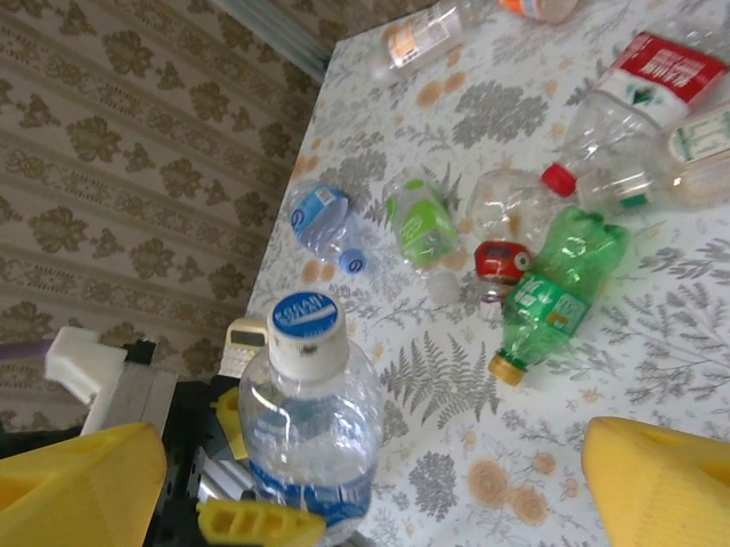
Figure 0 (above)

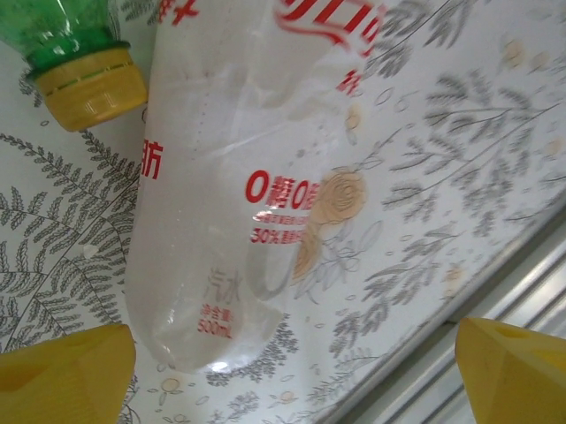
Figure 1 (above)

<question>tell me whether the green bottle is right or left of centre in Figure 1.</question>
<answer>Left.</answer>
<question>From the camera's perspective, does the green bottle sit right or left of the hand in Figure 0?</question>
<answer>Right.</answer>
